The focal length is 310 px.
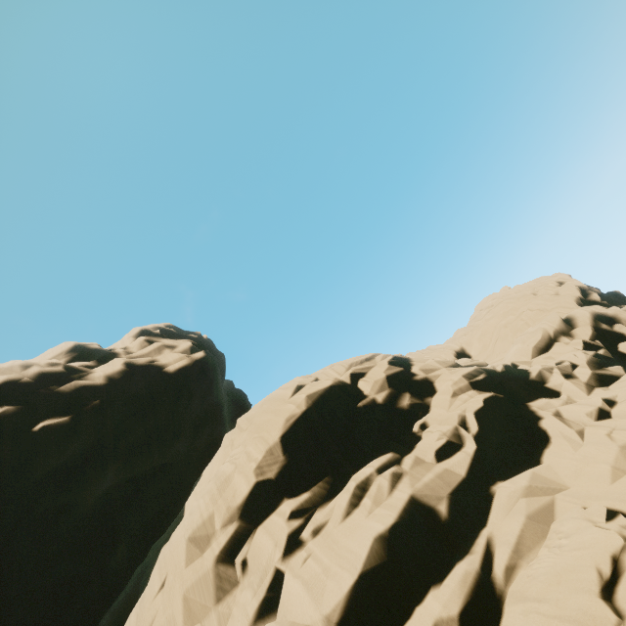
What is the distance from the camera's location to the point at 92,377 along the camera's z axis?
85.0 ft

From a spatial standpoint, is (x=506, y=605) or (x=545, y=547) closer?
(x=506, y=605)

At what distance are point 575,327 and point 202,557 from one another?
2534cm

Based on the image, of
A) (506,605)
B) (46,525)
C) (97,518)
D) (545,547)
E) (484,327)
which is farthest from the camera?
(484,327)

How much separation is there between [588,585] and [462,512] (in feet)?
12.9

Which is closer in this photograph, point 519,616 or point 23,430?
point 519,616

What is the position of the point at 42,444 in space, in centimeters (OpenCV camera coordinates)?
(-1717, 835, 1988)

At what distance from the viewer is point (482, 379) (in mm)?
16141

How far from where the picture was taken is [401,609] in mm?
8172

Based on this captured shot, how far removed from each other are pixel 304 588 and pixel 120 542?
1776 cm

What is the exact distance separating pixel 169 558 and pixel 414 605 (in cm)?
883

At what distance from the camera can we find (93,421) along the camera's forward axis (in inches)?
885

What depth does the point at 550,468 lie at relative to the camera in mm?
12008

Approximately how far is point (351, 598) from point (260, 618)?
2885 mm

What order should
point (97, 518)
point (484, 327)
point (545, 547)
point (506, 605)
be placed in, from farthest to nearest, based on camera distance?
point (484, 327)
point (97, 518)
point (545, 547)
point (506, 605)

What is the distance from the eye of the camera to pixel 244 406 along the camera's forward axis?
171 ft

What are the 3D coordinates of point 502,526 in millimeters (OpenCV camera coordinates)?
(5948, 6716, 9836)

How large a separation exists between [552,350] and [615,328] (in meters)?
5.02

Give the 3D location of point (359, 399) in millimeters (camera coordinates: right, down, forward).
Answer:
(2370, 4416, 15969)

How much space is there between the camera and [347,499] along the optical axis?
10703 mm

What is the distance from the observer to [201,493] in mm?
13844

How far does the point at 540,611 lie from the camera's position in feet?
22.8

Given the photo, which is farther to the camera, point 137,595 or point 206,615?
point 137,595
